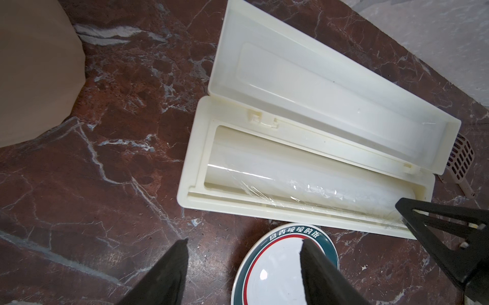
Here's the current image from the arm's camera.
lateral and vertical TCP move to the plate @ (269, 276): right: 3.8 centimetres / down: 18.6 centimetres
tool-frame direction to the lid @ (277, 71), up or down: up
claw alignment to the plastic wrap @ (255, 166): right: 1.1 centimetres / up: 0.4 centimetres
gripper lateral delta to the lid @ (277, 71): right: 3.2 centimetres
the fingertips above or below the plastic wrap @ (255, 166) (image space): below
